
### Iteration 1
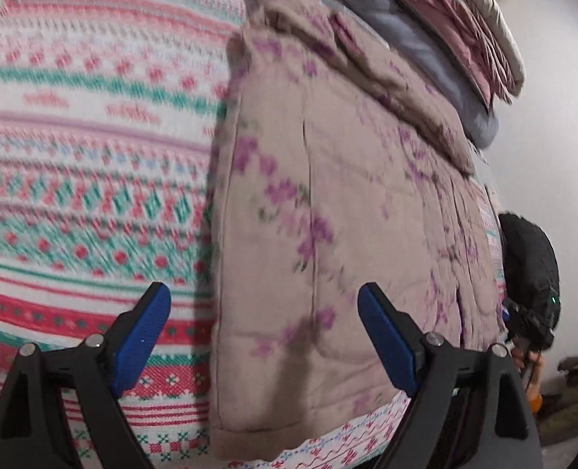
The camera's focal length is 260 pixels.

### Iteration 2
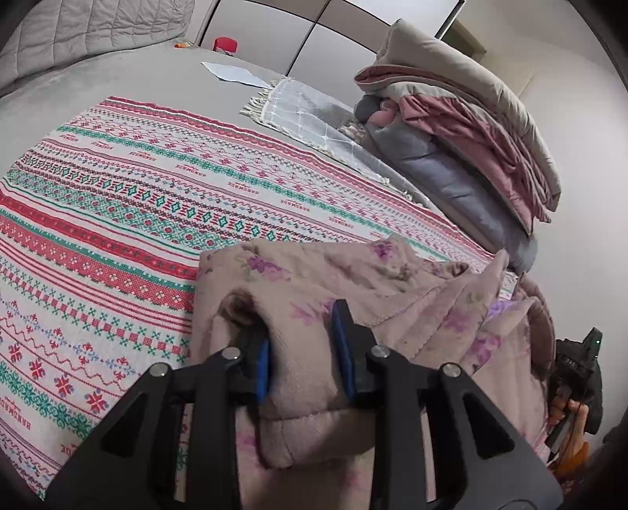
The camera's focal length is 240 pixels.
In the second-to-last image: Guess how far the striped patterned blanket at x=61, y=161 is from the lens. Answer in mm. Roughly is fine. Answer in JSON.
{"result_mm": 105}
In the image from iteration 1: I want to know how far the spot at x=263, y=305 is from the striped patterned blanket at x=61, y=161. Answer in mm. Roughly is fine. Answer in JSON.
{"result_mm": 147}
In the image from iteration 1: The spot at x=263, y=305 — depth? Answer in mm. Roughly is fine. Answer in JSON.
{"result_mm": 132}
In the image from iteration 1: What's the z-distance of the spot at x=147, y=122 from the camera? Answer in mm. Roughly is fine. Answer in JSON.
{"result_mm": 146}
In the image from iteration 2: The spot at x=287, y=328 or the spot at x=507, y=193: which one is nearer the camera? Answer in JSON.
{"result": "spot at x=287, y=328"}
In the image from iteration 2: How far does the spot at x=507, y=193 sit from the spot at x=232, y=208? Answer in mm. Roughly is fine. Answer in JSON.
{"result_mm": 740}
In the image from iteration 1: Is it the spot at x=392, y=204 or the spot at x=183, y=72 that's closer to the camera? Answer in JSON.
{"result": "spot at x=183, y=72"}
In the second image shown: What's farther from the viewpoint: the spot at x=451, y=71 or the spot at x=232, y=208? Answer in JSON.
{"result": "spot at x=451, y=71"}
